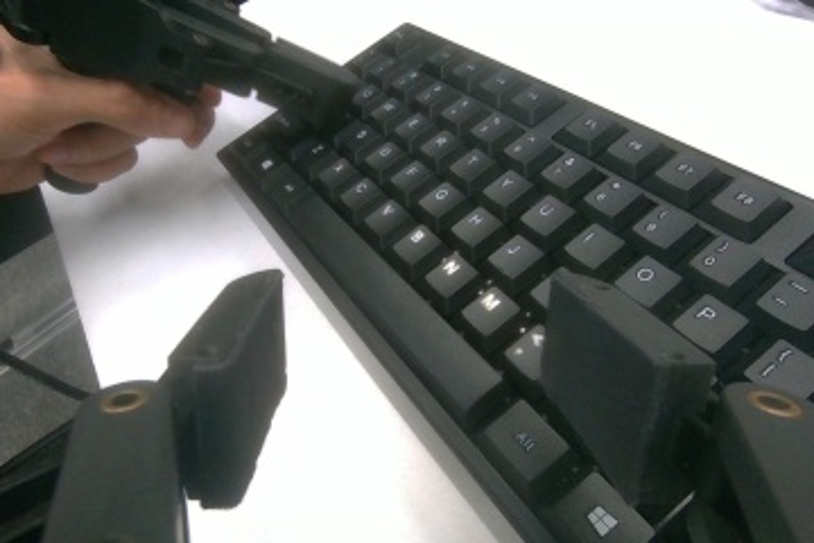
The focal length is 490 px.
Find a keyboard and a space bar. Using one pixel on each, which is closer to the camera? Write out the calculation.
Keyboard: at (485, 186), depth ≈ 18.4 cm
Space bar: at (453, 369), depth ≈ 14.4 cm
Comparison: 14.4 < 18.4
Answer: space bar
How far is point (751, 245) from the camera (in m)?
0.14
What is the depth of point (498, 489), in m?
0.13
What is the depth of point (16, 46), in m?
0.20
